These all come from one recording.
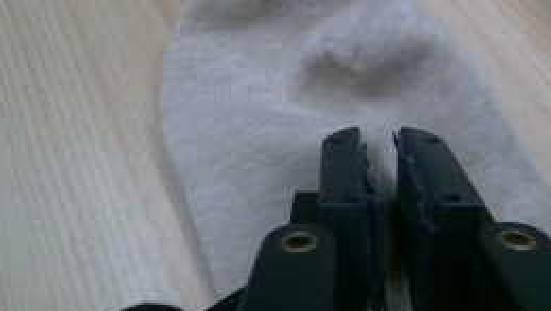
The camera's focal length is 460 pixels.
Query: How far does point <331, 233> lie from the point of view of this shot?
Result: 6.2cm
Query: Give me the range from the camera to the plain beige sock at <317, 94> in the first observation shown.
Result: 11.0cm
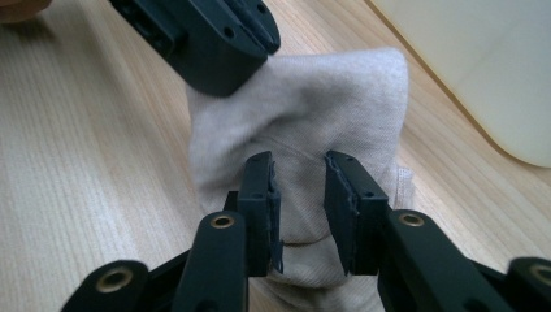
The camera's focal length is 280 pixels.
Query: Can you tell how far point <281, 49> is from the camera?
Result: 16.0cm
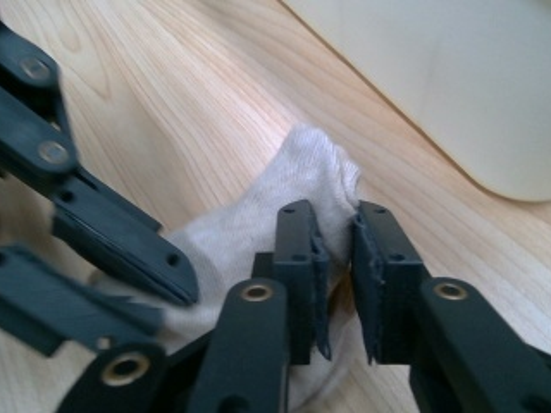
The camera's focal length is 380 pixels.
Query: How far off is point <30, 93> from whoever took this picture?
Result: 10.3cm
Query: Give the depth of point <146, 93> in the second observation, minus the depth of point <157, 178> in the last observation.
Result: -2.2cm
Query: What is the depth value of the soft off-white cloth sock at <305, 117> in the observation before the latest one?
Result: 8.4cm
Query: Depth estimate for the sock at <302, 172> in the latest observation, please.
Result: 9.5cm
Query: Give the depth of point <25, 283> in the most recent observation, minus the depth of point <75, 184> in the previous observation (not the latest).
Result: -3.7cm
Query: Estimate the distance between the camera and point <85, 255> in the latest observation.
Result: 10.1cm
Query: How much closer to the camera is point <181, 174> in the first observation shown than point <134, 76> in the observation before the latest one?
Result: 3.2cm
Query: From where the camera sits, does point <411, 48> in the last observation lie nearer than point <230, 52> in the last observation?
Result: yes
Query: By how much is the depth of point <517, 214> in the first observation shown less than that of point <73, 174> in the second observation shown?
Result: 2.6cm
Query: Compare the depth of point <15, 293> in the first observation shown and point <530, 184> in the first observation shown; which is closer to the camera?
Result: point <530, 184> in the first observation shown
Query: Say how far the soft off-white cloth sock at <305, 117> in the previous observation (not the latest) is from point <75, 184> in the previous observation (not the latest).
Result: 10.1cm
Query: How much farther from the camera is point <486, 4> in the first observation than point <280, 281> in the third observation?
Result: 7.1cm
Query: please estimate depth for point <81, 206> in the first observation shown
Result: 12.5cm
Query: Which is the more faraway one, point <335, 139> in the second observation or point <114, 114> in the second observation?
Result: point <114, 114> in the second observation
